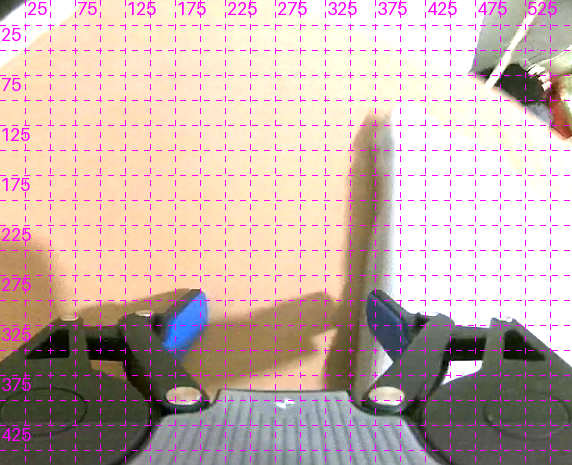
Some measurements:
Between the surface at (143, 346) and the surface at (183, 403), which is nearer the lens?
surface at (183, 403)
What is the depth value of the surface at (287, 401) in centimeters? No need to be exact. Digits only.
6
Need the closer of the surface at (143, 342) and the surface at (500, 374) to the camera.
surface at (500, 374)
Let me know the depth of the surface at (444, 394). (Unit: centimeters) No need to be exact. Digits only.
6
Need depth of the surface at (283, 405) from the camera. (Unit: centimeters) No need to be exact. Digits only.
6
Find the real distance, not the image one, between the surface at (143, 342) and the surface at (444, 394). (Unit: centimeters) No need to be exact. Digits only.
8
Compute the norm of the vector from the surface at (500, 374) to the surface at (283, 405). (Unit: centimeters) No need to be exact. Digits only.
5
